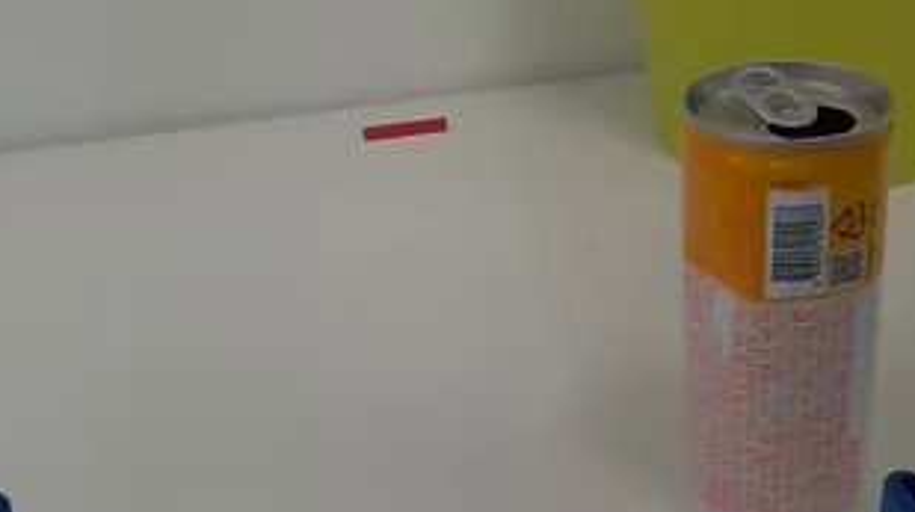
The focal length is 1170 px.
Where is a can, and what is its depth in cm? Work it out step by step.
Position in the image: (783, 300)
Edges: (684, 298), (874, 309)
Span in pixels = √((874 - 684)² + (309 - 298)²) = 190 px
Physical span ≈ 4.9 cm
Distance from the camera = focal length · physical span / span in pixels = 1170 · 4.9 / 190 = 30.2 cm
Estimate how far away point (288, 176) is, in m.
0.60
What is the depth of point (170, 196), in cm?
59.8
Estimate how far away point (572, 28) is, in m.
0.66
